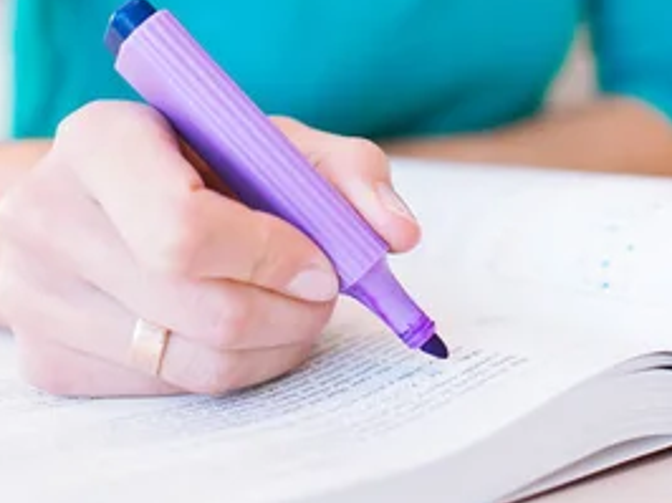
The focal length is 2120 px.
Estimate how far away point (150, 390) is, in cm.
55.4
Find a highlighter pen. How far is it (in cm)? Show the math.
Position in the image: (258, 160)
Edges: (114, 13), (448, 355)
Span in the image = sqrt((448 - 114)^2 + (355 - 13)^2) = 478 px
True span ≈ 12.0 cm
Distance from the camera = focal length * true span / span in the image = 2120 * 12.0 / 478 = 53.2 cm
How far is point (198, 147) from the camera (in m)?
0.540
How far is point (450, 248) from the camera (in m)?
0.680
